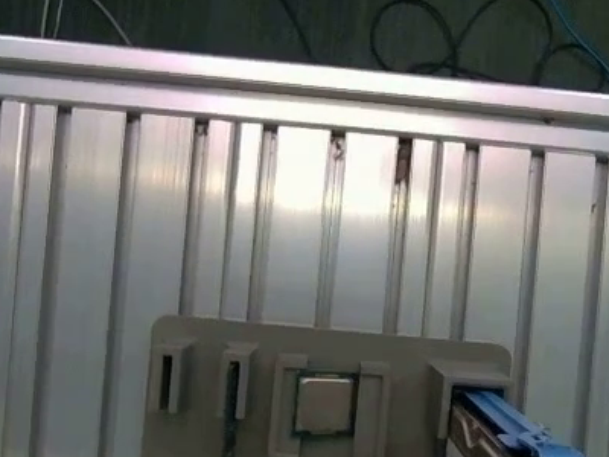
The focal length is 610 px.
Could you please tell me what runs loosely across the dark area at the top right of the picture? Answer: Thin cables
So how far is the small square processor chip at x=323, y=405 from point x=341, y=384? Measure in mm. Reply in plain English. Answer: 15 millimetres
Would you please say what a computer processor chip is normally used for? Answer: It is used to carry out a computer's instructions and calculations.
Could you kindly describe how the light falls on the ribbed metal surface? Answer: Light reflects off the metal in a bright glare near the upper middle.
